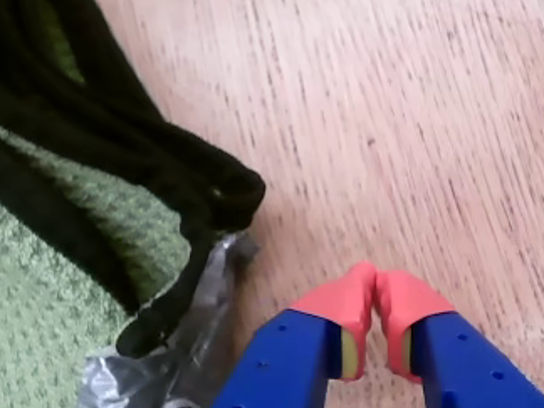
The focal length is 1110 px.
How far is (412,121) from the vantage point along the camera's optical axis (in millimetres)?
232

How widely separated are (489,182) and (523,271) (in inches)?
0.80

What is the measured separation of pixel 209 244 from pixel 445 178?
0.052 metres

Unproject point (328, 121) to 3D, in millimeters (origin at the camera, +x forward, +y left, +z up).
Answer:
(238, -12, 18)

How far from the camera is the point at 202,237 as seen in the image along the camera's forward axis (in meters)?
0.210

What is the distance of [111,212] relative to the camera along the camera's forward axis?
8.74 inches

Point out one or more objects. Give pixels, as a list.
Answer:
- grey tag [155,358]

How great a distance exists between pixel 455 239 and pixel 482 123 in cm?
2.6

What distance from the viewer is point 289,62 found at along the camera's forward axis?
245mm

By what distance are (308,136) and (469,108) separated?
35 mm

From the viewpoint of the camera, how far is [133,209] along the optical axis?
22.0 centimetres

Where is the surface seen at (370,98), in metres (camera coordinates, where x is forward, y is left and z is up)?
(0.237, -0.021, 0.023)

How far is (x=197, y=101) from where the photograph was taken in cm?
24.8

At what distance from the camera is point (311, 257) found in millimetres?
229

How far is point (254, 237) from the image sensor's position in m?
0.233
